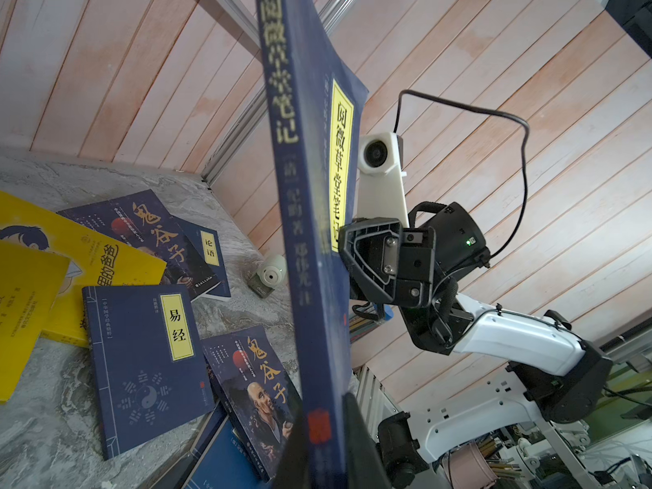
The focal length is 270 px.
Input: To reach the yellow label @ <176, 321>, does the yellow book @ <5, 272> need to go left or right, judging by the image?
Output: right
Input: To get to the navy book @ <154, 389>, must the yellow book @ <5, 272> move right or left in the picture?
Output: right
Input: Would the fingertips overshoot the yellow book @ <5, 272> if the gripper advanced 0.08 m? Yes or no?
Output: no
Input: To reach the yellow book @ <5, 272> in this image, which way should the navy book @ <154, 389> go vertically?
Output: up
